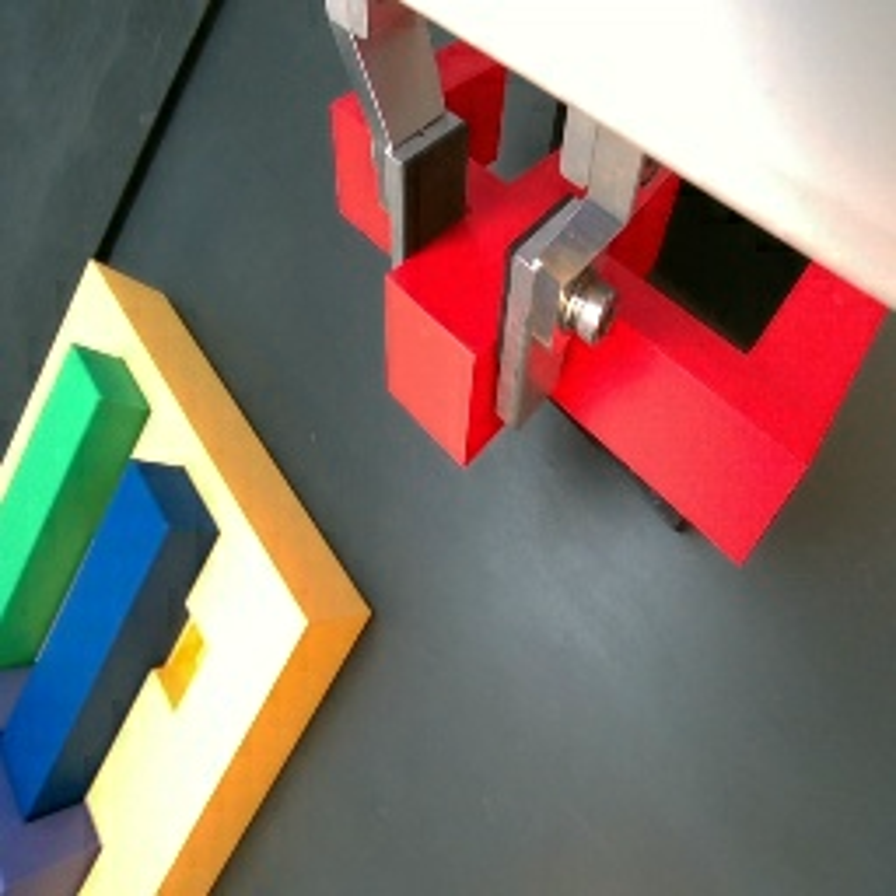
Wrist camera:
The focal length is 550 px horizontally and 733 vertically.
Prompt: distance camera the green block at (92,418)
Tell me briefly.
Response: Depth: 26.8 centimeters.

